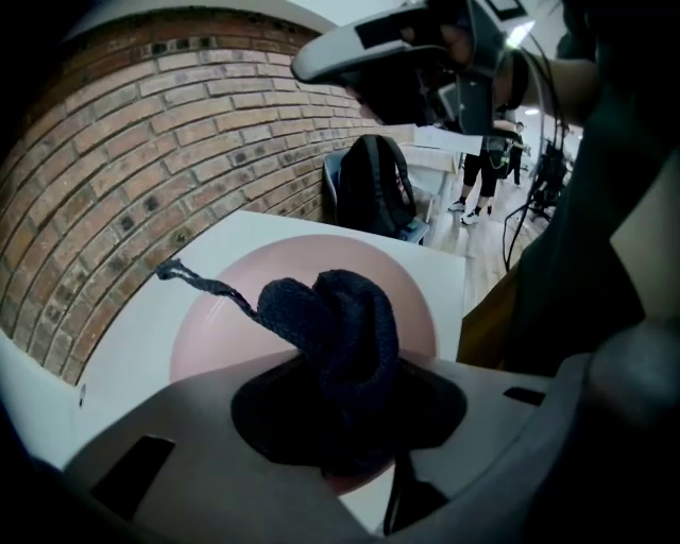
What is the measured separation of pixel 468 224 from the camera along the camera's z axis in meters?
1.596

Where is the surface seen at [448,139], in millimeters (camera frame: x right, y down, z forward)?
(968, -1210, 1061)

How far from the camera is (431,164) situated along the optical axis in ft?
3.822

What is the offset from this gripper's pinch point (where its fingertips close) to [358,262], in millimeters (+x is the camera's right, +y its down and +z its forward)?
(10, -63, 72)

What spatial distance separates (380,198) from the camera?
0.684 metres

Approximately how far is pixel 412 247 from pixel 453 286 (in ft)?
0.265

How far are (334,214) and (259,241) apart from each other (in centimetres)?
58.9

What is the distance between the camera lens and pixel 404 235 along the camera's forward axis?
0.802m

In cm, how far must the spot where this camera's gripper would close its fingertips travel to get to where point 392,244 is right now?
16.4

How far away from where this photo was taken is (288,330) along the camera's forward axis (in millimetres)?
78

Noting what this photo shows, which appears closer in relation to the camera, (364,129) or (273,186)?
(273,186)

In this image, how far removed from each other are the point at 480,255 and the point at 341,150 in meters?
1.492

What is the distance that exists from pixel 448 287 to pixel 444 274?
0.78 inches

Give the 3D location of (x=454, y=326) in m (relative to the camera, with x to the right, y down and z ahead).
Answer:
(0.110, 0.055, 0.136)

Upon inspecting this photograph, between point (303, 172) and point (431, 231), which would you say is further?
point (431, 231)

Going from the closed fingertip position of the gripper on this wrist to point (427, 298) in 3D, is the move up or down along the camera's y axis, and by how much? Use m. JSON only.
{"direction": "up", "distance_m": 0.025}

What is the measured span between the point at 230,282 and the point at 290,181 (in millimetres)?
568

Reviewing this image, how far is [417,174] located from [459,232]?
2.527 feet

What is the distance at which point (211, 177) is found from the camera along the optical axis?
0.346 meters

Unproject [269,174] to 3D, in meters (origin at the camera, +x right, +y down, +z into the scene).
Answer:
(-0.267, -0.352, 0.502)

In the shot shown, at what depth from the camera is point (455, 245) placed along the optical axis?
1.358 m

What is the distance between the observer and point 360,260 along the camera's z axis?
18.0 centimetres

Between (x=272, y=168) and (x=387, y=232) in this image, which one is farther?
(x=387, y=232)

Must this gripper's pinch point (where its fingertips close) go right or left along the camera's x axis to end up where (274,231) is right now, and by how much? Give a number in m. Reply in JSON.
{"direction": "left", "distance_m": 0.146}

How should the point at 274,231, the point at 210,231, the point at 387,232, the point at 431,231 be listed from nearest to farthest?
the point at 274,231
the point at 210,231
the point at 387,232
the point at 431,231

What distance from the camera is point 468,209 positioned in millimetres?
1697

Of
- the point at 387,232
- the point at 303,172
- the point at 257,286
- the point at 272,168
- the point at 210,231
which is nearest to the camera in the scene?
the point at 257,286
